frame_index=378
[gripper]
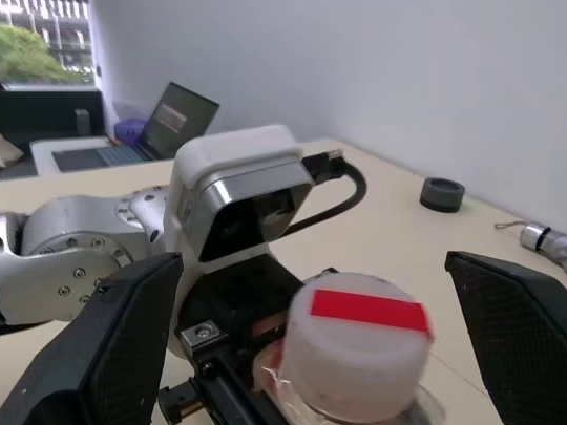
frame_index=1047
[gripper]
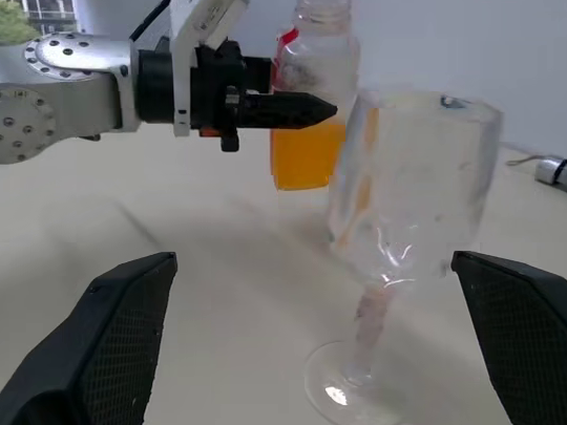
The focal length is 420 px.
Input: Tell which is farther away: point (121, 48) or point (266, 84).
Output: Point (266, 84).
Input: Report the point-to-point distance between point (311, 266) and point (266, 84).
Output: 6.2 inches.
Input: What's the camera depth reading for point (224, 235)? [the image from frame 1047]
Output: 15.4 inches.
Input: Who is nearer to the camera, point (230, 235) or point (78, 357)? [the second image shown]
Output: Point (78, 357).
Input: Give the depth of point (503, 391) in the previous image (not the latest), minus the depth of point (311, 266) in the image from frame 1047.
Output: -10.9 inches.
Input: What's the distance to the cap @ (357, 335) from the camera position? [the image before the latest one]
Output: 4.2 inches.
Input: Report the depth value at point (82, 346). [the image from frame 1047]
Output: 2.4 inches.
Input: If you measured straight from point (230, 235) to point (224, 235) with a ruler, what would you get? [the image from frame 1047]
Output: 0.2 inches.
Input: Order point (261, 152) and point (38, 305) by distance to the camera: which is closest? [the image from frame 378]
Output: Point (261, 152).
